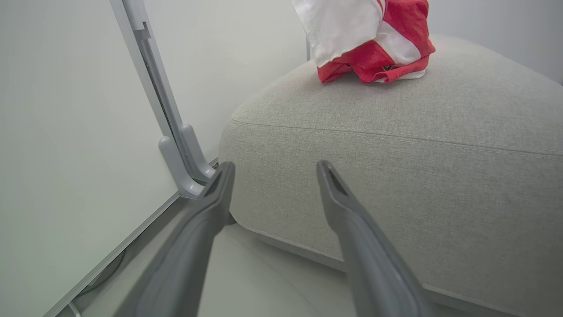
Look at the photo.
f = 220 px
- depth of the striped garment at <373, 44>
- It's roughly 0.304m from the lens.
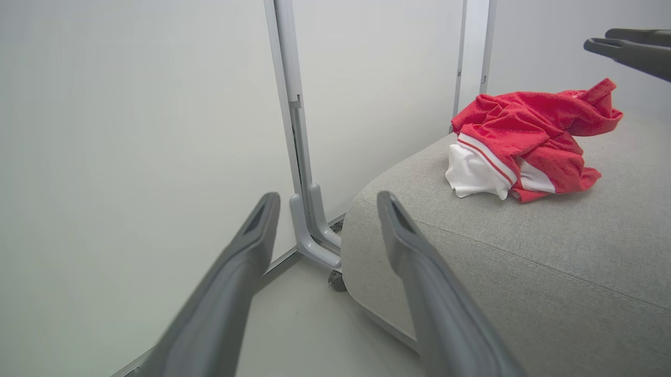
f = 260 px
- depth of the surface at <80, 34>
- It's roughly 0.343m from the lens.
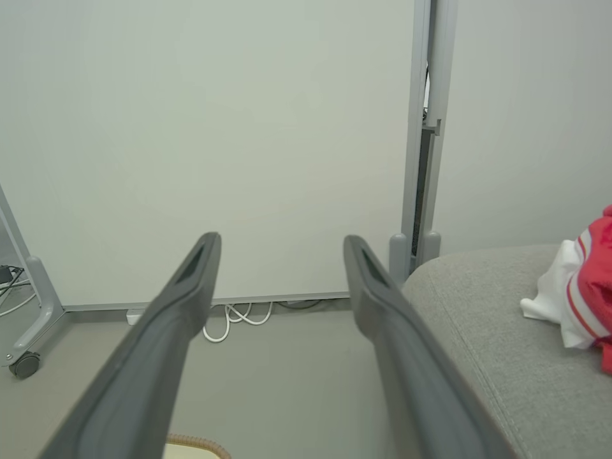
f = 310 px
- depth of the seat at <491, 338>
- It's roughly 0.321m from the lens.
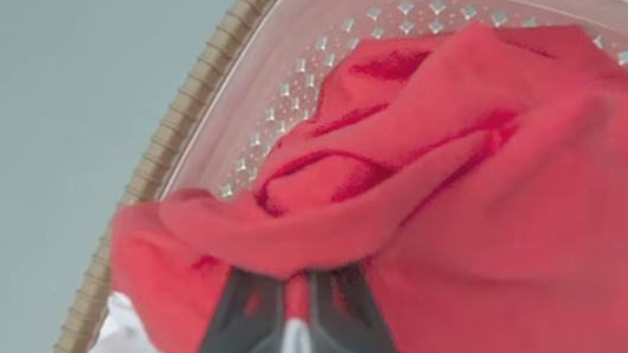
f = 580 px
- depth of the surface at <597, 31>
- It's roughly 0.218m from the lens.
